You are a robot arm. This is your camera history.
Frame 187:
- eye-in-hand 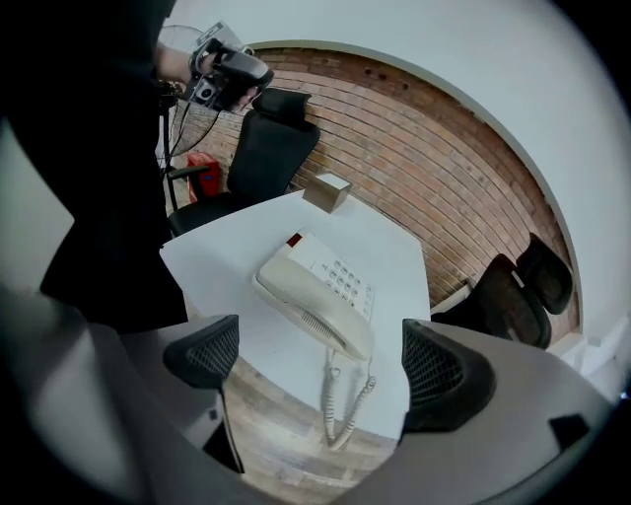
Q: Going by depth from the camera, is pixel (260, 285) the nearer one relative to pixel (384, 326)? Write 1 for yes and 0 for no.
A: 1
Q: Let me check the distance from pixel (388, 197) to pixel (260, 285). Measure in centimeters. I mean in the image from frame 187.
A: 78.5 centimetres
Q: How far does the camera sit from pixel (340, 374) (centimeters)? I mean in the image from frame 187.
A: 18.5 centimetres
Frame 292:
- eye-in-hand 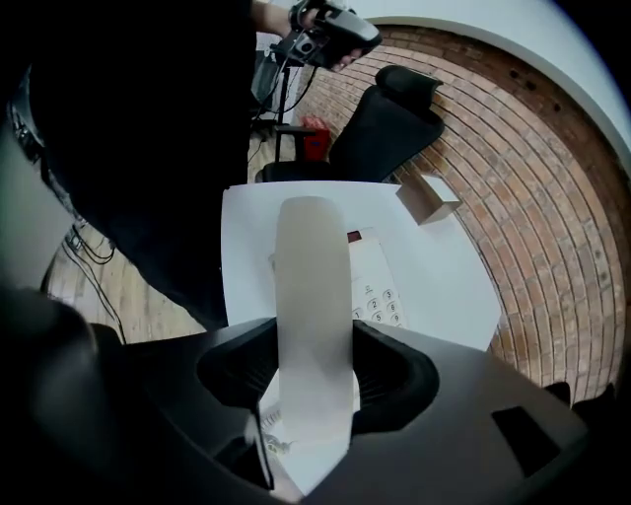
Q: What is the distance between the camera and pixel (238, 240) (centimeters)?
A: 24.1 centimetres
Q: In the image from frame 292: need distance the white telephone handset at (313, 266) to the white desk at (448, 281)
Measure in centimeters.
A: 42.7 centimetres
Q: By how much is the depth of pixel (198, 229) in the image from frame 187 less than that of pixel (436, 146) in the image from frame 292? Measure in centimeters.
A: 21.2 centimetres
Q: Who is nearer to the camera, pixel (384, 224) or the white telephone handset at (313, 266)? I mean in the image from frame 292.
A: the white telephone handset at (313, 266)
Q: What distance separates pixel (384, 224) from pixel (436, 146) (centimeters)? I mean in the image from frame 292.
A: 58.6 centimetres
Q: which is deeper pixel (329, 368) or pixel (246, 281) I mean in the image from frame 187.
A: pixel (246, 281)
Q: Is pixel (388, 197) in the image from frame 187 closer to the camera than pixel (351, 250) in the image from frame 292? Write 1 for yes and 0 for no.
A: 0
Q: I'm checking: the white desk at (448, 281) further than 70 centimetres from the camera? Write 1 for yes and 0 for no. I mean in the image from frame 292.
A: 0
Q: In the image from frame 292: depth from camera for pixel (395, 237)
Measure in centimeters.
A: 33.6 centimetres
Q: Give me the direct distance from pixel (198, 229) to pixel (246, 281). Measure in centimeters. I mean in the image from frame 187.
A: 17.7 centimetres
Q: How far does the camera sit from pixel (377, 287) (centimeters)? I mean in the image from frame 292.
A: 19.8 centimetres
